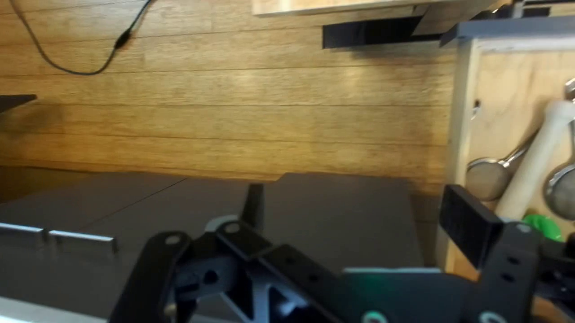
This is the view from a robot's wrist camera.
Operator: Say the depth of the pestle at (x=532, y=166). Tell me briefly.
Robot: The z-distance from the camera to the pestle at (x=532, y=166) is 532 mm.
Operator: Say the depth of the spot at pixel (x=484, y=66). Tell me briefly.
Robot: The z-distance from the camera to the spot at pixel (x=484, y=66) is 528 mm.
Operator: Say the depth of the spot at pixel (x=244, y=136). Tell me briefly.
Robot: The z-distance from the camera to the spot at pixel (x=244, y=136) is 1317 mm.
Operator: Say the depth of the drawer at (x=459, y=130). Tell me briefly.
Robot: The z-distance from the camera to the drawer at (x=459, y=130) is 501 mm.
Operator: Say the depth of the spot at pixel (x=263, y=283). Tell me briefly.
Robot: The z-distance from the camera to the spot at pixel (x=263, y=283) is 92 mm.
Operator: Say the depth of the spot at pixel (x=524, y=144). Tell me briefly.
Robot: The z-distance from the camera to the spot at pixel (x=524, y=144) is 537 mm.
